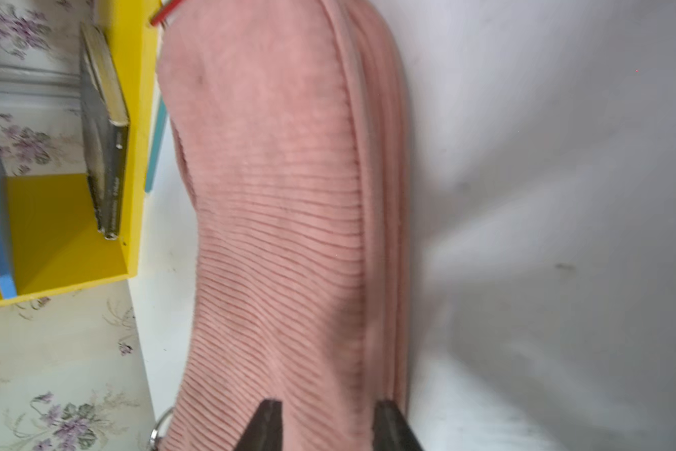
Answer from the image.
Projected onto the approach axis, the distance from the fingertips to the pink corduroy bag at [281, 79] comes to 53 mm.
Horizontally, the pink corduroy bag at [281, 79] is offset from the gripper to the left.
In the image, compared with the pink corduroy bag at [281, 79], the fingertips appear lower.
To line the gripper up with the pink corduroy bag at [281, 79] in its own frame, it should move 13 mm left and 78 mm up.
